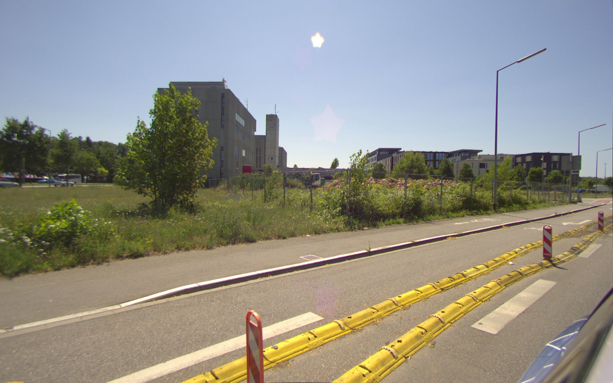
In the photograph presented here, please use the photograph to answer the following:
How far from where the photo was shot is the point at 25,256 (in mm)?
5169

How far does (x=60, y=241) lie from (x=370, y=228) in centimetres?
835

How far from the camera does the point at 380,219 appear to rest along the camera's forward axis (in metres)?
12.1

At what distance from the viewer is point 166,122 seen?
48.5ft

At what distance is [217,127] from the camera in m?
77.3

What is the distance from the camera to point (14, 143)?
47.2 metres

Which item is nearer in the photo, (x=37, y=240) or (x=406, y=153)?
(x=37, y=240)

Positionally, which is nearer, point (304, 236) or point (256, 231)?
point (256, 231)

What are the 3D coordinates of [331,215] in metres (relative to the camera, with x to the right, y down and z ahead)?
(0.99, 0.91, 10.80)

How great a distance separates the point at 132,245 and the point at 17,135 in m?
57.1

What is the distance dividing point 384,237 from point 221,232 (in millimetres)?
4446

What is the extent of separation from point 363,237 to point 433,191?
38.3 ft

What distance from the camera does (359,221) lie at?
10.9 metres

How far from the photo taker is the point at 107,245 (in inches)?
236

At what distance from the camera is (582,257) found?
7.09m

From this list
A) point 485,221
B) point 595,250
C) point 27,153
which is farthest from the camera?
point 27,153

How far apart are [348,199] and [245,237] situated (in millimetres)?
4782

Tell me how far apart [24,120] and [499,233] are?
6190 cm

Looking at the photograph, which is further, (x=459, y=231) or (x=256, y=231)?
(x=459, y=231)

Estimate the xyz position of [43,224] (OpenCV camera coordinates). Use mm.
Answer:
(-4678, 637, 5738)

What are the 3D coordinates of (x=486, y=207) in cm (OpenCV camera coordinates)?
(1092, 114, 1885)

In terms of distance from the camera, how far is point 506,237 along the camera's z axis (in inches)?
393

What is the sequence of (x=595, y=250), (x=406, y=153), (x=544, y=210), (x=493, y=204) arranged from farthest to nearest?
(x=406, y=153) > (x=544, y=210) > (x=493, y=204) > (x=595, y=250)
